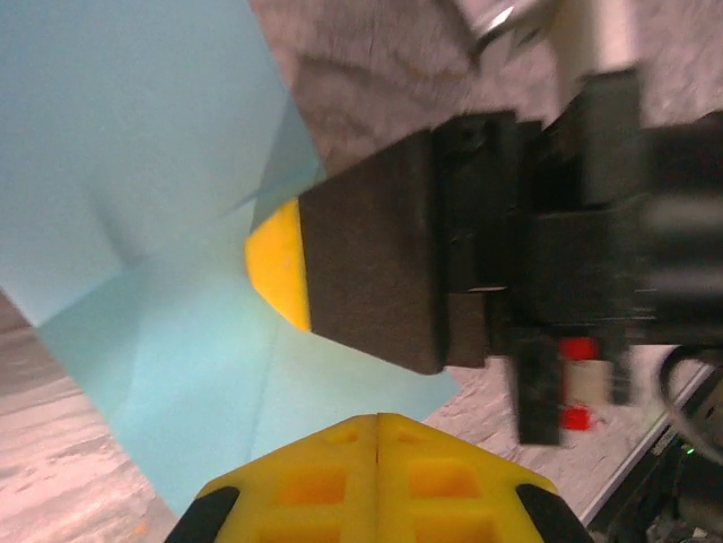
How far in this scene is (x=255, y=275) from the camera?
0.138 m

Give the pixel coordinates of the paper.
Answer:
(137, 170)

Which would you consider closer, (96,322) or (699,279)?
(699,279)

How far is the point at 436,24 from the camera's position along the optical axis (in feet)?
0.592

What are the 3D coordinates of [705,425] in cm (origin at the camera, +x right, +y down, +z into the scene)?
(27.8, 12.6, 36.0)

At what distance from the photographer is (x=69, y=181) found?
118 mm

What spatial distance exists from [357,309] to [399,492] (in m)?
0.055

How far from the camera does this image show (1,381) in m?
0.114

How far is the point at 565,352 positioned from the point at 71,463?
0.133 meters

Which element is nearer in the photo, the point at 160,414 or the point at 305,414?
the point at 160,414

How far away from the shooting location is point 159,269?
13.2 cm

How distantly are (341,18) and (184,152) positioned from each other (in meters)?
0.075

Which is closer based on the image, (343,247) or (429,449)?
(429,449)

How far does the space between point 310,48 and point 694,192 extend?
0.123m

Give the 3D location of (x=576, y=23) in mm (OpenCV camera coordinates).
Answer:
(47, -56, 99)

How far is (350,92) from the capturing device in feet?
0.531

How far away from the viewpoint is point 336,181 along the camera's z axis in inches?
4.26

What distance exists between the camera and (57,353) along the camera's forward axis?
0.393 ft
